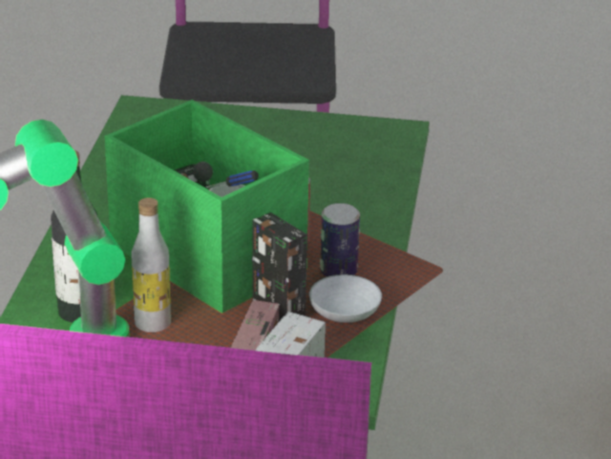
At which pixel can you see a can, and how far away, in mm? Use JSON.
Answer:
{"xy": [339, 240], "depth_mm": 2780}

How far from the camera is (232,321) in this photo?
2.717 meters

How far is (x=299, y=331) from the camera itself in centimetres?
257.3

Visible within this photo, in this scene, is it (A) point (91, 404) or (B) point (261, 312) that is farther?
(B) point (261, 312)

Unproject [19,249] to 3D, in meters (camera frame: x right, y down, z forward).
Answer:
(-0.743, 0.051, 4.216)

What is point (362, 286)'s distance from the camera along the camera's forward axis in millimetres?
2775

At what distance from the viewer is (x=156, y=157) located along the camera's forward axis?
114.20 inches

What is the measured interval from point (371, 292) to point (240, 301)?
0.737 feet

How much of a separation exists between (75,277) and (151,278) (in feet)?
0.422

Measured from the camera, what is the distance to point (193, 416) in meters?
2.234

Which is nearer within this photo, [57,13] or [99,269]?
[99,269]

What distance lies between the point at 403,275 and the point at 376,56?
2464mm

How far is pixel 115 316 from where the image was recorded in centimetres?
262.0

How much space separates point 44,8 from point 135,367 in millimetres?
3489

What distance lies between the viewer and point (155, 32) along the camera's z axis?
5355 mm

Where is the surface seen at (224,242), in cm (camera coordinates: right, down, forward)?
(-13.3, 2.1, 266.9)

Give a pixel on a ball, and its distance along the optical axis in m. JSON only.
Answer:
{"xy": [202, 171], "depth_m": 2.829}

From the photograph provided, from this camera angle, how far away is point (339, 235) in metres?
2.775

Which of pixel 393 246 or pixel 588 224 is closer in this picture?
pixel 393 246
